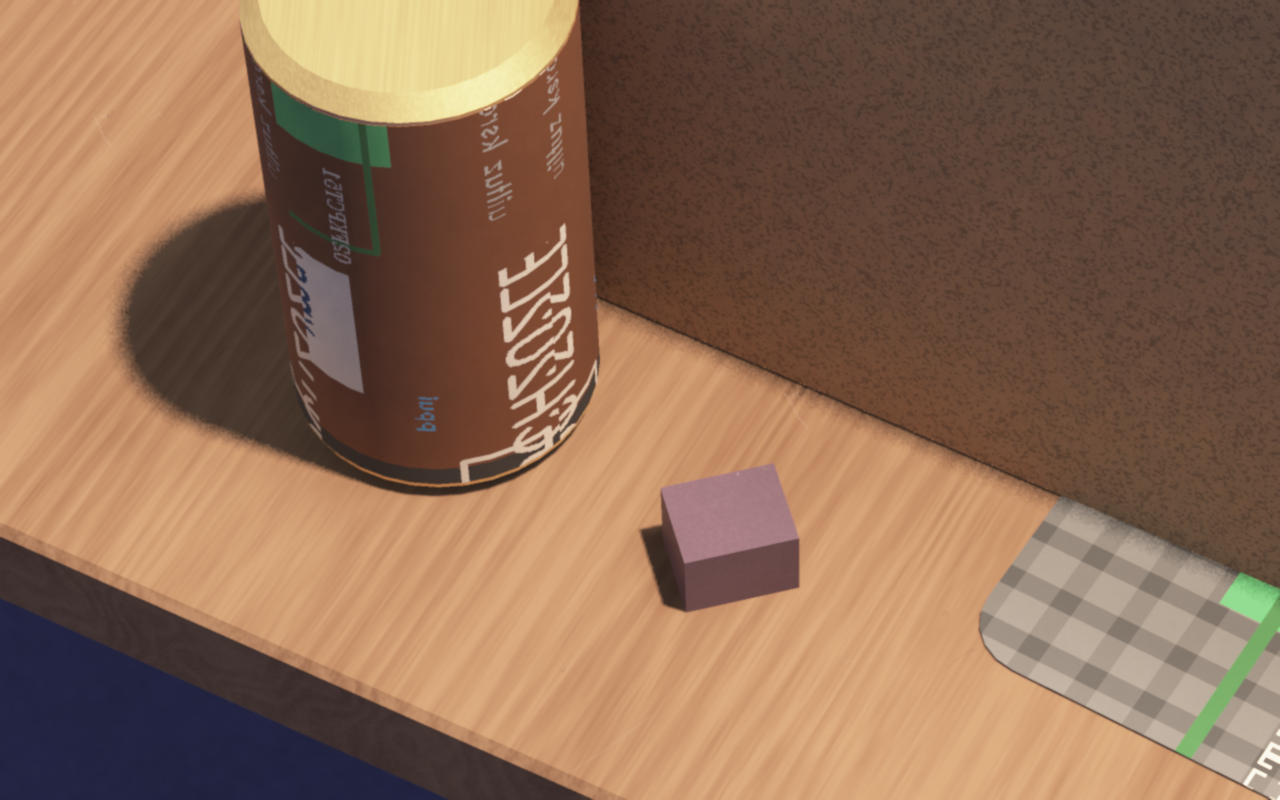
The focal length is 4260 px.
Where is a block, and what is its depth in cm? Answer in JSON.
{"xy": [730, 537], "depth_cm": 87.0}
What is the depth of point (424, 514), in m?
0.897
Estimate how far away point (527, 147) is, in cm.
82.6
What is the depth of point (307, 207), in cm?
83.9
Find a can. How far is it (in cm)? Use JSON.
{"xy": [429, 226], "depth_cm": 83.1}
